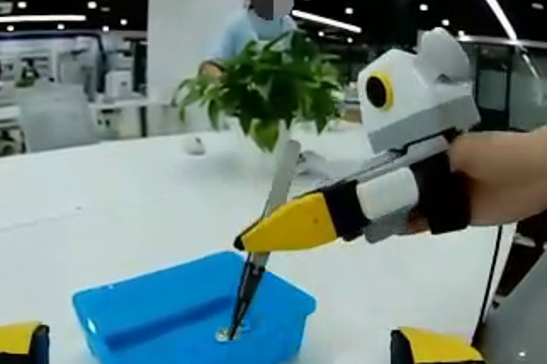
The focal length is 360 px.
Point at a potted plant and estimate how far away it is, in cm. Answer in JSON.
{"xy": [277, 84], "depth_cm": 75.0}
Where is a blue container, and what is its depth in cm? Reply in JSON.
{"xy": [153, 325], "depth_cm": 30.0}
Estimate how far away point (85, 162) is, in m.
0.935
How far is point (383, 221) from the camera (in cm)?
18.1
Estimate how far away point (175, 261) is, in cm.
43.7
